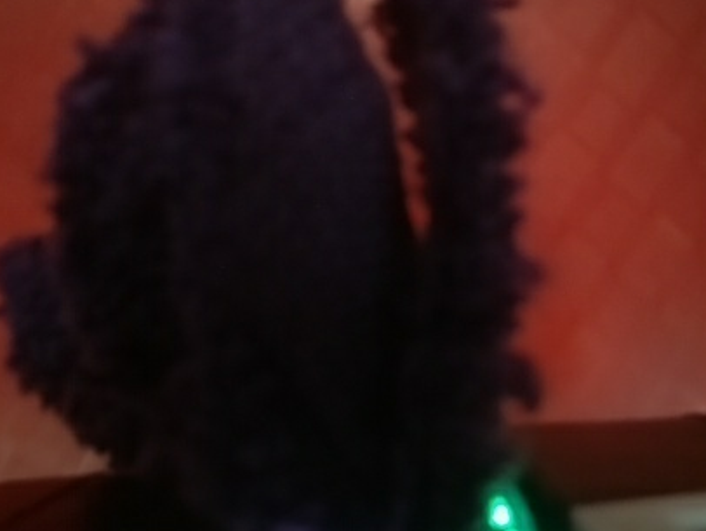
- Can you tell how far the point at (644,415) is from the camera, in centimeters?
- 7.5cm
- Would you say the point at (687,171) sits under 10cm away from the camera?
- yep
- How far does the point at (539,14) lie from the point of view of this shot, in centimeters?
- 6.6cm
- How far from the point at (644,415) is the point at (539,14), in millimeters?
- 54mm
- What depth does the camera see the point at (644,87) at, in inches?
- 2.7in
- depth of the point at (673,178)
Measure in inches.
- 2.8in
